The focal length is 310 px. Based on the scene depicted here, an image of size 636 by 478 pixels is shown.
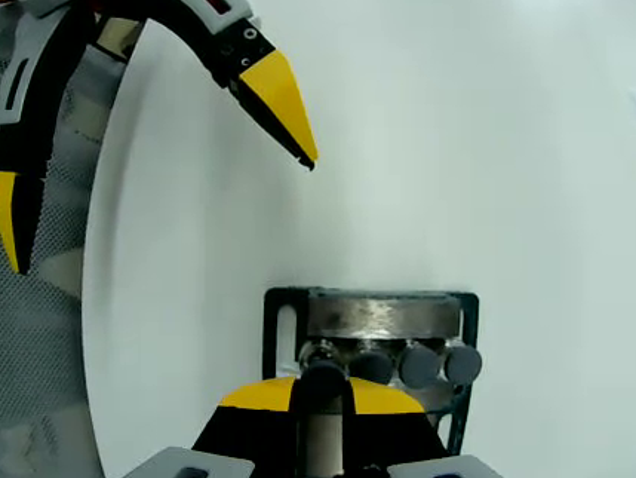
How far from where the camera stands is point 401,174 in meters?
0.205

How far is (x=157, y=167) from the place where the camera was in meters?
0.212

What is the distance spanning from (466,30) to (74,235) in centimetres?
40.0

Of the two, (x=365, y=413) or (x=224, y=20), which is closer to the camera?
(x=365, y=413)

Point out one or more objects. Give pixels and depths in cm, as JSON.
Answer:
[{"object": "rubber stopper", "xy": [325, 377], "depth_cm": 12.0}]

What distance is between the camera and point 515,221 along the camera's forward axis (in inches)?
7.77

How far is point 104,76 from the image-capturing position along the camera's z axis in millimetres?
217

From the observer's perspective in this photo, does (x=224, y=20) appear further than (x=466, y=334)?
No

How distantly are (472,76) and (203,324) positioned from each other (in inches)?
11.03

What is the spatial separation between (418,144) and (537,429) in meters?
0.249

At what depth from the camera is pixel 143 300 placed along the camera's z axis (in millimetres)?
199

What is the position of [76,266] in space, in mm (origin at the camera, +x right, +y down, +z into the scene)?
(-214, 26, 219)

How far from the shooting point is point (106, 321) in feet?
0.651

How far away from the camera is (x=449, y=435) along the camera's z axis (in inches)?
6.86

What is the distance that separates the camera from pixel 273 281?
19.8 cm

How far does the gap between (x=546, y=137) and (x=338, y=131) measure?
17.9 cm

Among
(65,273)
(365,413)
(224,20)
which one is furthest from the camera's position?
(65,273)

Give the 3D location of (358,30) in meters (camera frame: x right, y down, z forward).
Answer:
(0.035, -0.175, 0.222)
